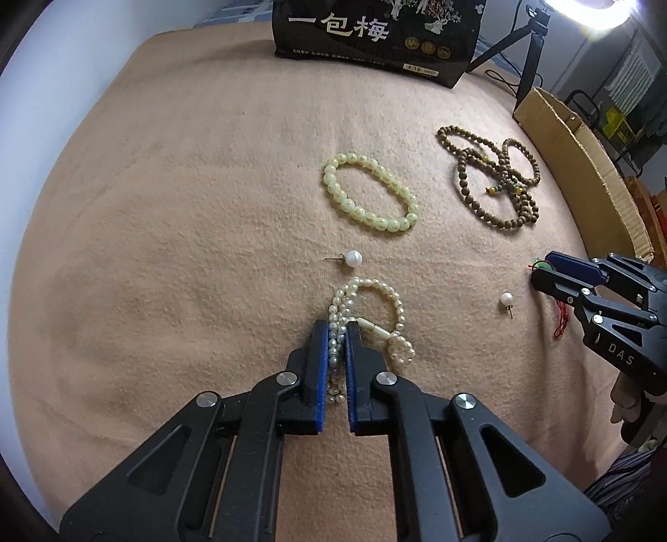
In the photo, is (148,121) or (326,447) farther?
(148,121)

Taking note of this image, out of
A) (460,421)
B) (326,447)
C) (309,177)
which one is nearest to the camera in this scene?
(460,421)

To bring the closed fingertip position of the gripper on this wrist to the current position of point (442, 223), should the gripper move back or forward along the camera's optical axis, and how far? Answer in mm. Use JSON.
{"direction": "forward", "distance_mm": 29}

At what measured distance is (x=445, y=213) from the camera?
163 mm

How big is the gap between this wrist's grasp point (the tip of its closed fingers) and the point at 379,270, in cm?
4.1

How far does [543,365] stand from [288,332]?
0.182 m

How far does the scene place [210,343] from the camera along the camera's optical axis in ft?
0.374

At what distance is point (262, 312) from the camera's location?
0.124 meters

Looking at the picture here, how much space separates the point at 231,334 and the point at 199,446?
7.5 centimetres

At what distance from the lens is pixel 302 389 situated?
0.250 ft

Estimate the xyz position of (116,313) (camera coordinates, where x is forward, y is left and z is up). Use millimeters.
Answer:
(108, 128, -29)

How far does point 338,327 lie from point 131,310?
118mm

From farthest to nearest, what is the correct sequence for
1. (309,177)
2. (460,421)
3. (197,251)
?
1. (309,177)
2. (197,251)
3. (460,421)

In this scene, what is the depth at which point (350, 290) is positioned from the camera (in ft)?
0.435

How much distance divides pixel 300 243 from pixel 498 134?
262mm

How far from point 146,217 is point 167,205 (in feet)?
0.054

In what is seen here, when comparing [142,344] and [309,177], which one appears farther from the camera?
[309,177]

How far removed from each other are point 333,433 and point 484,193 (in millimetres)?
199

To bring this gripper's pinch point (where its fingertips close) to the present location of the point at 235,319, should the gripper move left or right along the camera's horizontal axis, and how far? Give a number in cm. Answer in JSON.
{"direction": "left", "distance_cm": 4.9}

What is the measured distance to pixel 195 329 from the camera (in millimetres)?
115

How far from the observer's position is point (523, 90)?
0.240 metres

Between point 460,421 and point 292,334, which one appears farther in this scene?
point 292,334

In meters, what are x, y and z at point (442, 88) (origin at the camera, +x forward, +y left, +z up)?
(0.244, -0.135, 0.217)

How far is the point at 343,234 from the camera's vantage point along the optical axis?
145 mm

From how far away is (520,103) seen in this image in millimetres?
240

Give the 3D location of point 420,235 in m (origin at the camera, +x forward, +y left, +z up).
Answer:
(0.153, -0.054, 0.017)

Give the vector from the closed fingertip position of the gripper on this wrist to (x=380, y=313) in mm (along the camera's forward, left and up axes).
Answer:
(1, -24, 9)
